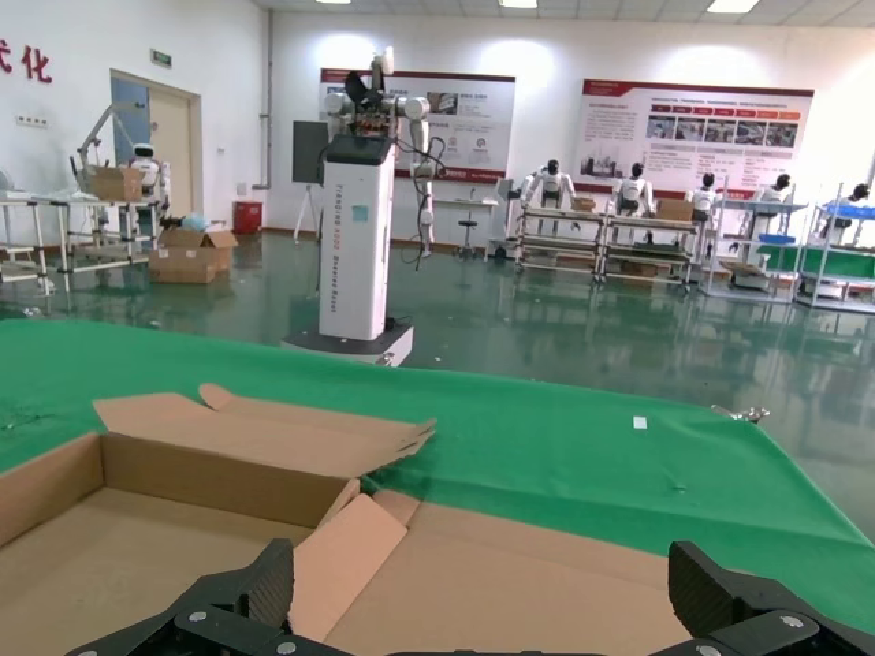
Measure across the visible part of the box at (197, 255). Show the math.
True size ≈ 70.9 cm
Opposite edges: (149, 254), (230, 257)
Apparent size = sqrt((230 - 149)^2 + (257 - 254)^2) = 81 px
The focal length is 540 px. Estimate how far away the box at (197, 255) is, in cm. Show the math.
Depth = focal length * true size / apparent size = 540 * 70.9 / 81 = 472.7 cm
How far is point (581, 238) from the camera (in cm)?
617.9
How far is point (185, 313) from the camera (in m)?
3.869
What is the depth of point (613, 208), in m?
6.051
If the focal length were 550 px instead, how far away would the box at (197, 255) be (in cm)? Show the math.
Depth = focal length * true size / apparent size = 550 * 70.9 / 81 = 481.4 cm
